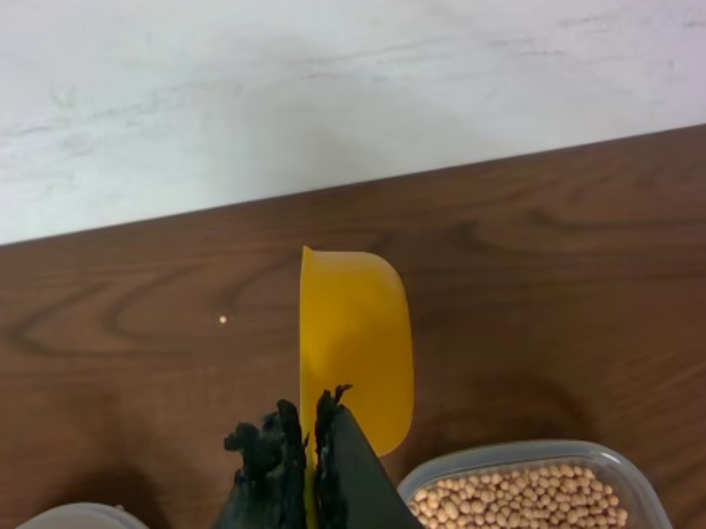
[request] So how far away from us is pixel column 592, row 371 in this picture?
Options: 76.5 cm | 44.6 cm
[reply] 44.6 cm
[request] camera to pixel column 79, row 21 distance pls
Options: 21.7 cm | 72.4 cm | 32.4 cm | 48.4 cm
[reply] 32.4 cm
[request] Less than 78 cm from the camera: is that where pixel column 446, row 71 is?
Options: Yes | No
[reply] Yes
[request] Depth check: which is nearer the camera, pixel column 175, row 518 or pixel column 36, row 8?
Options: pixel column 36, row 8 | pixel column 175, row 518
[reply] pixel column 36, row 8
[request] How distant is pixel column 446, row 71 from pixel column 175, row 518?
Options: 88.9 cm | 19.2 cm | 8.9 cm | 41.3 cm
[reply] 41.3 cm
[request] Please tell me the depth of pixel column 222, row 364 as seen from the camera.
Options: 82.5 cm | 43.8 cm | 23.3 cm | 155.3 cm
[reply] 43.8 cm
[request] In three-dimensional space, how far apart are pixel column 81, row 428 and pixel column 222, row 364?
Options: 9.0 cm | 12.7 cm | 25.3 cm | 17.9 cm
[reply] 12.7 cm
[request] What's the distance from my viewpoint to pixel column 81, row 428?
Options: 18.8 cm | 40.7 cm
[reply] 40.7 cm
